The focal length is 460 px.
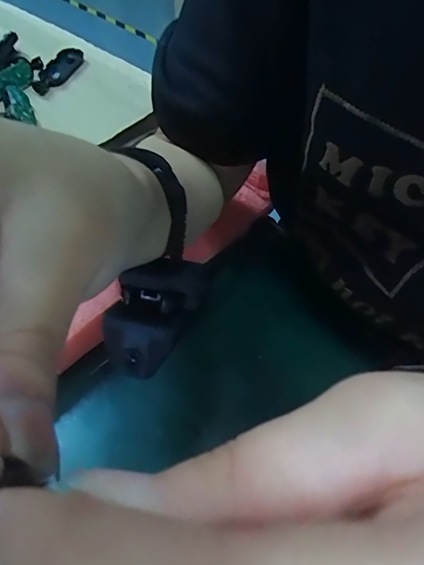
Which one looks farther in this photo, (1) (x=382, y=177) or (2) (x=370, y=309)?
(2) (x=370, y=309)

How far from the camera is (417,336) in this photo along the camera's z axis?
26.0 centimetres

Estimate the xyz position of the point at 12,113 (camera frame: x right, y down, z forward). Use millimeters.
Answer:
(-127, -108, 296)

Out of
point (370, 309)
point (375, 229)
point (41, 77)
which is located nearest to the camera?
point (375, 229)

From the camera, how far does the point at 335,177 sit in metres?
0.239

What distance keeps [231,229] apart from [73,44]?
0.189 meters

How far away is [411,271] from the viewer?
0.790 ft

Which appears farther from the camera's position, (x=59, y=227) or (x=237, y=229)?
(x=237, y=229)

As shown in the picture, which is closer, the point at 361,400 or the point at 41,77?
the point at 361,400

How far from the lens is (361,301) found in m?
0.277

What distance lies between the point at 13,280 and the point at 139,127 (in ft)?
0.867

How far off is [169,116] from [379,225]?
14.0 centimetres

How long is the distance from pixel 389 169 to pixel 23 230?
182 millimetres

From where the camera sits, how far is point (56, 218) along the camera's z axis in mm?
96

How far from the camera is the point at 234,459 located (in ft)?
0.228

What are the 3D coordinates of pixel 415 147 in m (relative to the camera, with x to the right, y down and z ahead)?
(0.091, -0.060, 0.208)

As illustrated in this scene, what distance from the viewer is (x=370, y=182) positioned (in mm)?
230

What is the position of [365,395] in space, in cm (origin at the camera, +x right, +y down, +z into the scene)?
(2.5, 1.8, 7.4)

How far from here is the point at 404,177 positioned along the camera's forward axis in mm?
219

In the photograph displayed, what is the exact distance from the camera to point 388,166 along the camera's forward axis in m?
0.220

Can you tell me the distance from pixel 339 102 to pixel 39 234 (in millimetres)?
170

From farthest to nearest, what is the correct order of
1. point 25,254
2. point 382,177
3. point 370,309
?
point 370,309 > point 382,177 > point 25,254

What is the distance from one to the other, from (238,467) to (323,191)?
0.211 metres
